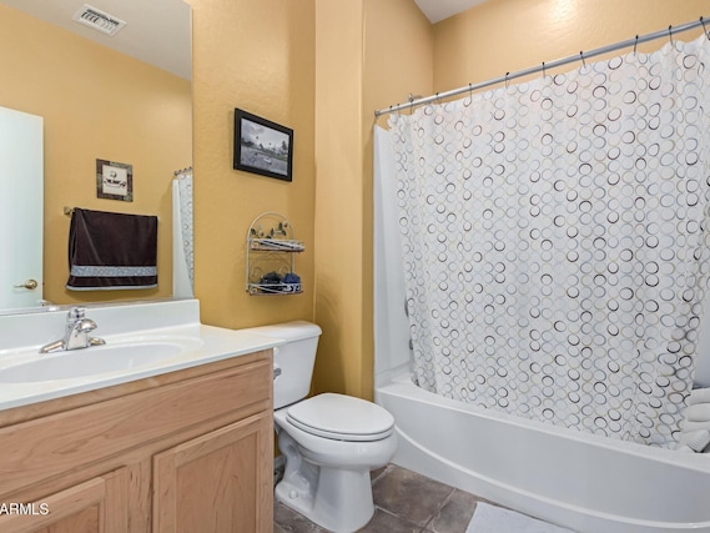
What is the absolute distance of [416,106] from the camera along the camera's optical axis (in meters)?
1.97

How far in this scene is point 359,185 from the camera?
195 centimetres

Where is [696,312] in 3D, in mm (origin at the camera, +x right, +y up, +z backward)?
(1210, -164, -1305)

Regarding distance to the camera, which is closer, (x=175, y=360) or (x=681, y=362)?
(x=175, y=360)

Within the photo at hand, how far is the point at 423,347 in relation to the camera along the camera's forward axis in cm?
204

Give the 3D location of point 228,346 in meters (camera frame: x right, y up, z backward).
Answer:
(-0.39, -0.25, -1.16)

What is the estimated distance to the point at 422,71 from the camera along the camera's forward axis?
8.27 feet

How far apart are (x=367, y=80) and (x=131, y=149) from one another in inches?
47.1

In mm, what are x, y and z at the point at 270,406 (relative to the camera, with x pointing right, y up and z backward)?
(-277, -458, -1224)

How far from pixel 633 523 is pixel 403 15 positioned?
108 inches

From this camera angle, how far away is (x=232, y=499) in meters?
1.11

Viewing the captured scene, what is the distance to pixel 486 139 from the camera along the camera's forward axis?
1715mm

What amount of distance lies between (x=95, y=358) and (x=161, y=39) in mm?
1213

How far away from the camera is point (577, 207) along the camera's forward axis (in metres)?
1.51

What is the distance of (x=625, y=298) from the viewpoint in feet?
4.68

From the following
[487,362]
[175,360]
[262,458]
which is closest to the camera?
[175,360]

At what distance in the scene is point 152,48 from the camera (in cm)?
145

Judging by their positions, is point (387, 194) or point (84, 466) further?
point (387, 194)

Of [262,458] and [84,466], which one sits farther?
[262,458]

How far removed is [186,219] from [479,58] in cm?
214

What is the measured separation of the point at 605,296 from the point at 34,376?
1.92m

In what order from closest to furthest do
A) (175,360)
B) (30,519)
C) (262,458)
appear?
1. (30,519)
2. (175,360)
3. (262,458)

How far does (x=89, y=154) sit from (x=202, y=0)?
0.84 meters
